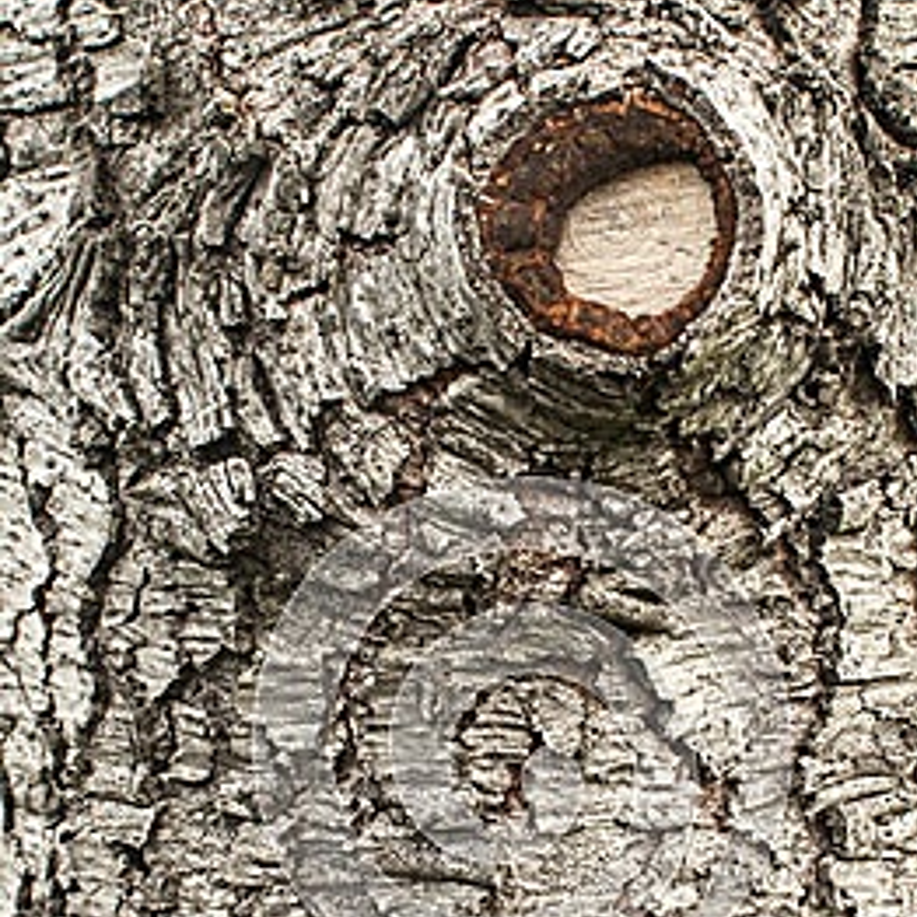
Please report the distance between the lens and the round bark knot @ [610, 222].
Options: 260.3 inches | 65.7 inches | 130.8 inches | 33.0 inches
33.0 inches
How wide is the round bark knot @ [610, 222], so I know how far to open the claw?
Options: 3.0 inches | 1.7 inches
3.0 inches
